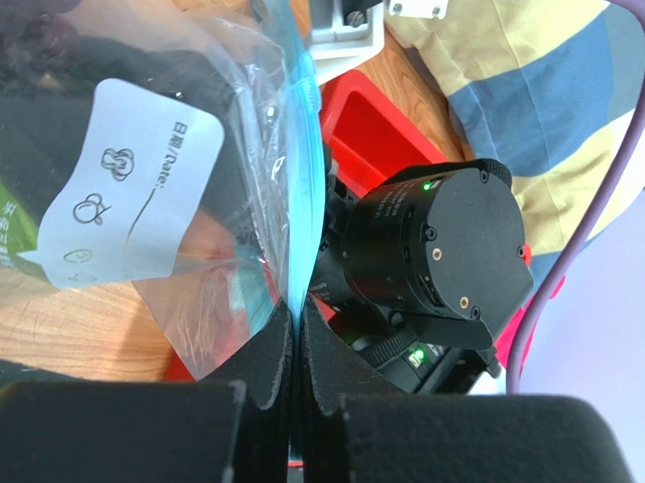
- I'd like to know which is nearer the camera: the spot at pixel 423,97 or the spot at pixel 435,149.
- That would be the spot at pixel 435,149.
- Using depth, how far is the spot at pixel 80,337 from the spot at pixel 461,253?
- Close to 258 mm.
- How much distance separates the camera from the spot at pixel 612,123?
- The spot at pixel 612,123 sits about 501 mm away.
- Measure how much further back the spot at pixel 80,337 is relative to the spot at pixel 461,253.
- That's about 134 mm.
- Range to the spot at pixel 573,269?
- Maybe 937 mm.
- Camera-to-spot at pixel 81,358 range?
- 289 mm.
